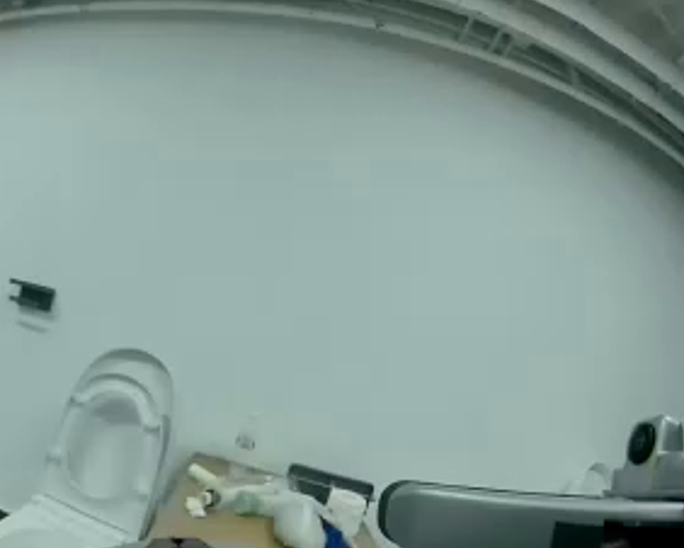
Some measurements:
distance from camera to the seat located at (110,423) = 2.8 ft.
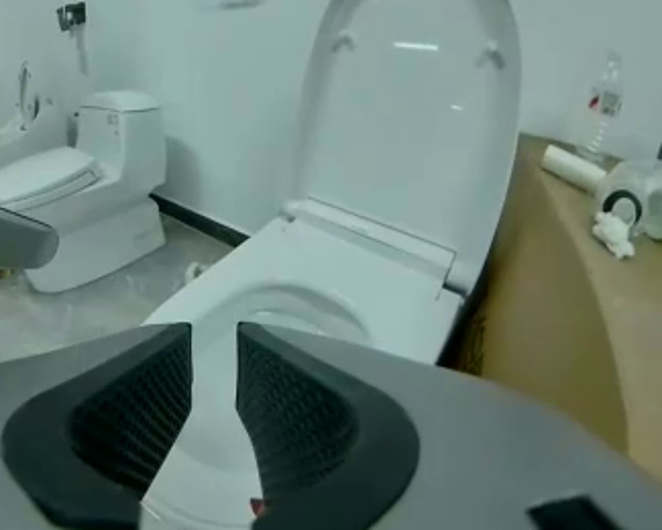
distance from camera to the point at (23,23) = 3.3 ft.
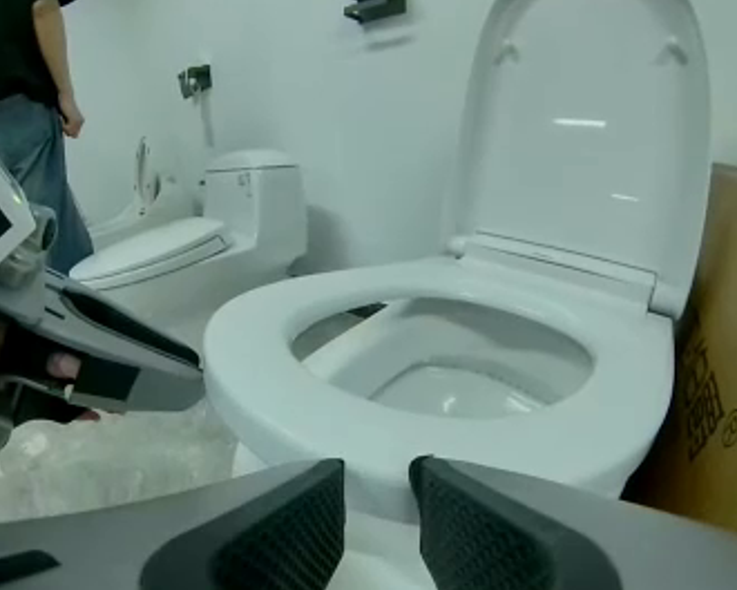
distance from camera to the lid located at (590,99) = 1.3 ft.
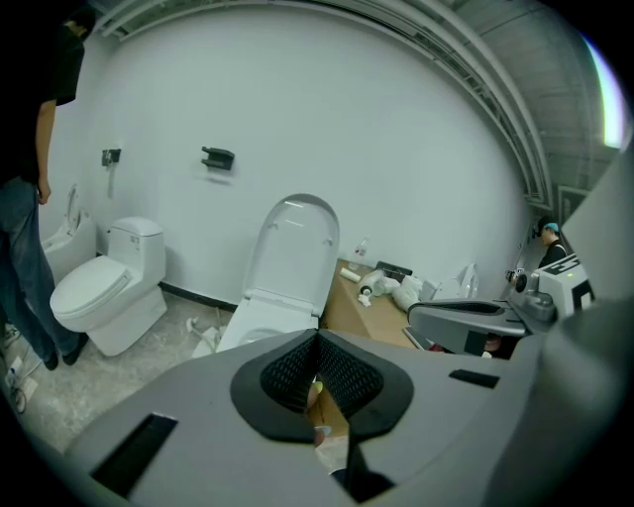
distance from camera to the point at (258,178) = 2.5 ft.
